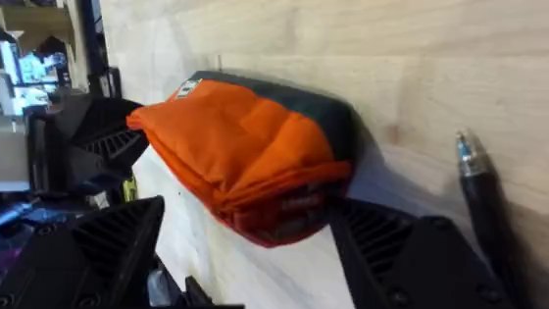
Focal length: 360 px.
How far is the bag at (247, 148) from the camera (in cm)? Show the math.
Actual size ≈ 9.6 cm
Edge pixels: (199, 197), (305, 91)
Size in pixels = √((305 − 199)² + (197 − 91)²) = 150 px
Depth = focal length × actual size ÷ size in pixels = 360 × 9.6 ÷ 150 = 23.0 cm
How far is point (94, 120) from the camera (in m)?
0.344
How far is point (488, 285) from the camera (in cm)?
10.8
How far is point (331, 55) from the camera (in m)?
0.217
